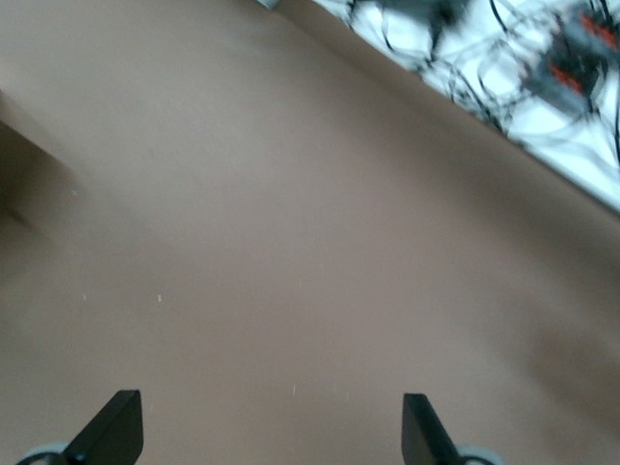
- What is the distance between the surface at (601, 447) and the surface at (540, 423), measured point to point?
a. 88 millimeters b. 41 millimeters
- a
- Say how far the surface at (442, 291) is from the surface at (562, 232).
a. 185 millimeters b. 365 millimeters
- a
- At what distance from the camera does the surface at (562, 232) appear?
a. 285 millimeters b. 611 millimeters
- b
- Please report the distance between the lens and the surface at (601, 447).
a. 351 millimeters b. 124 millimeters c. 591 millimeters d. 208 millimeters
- c
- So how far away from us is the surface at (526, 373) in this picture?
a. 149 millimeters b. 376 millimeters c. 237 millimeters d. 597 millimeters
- d
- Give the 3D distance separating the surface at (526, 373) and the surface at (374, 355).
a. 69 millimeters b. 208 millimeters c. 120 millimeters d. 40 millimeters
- b
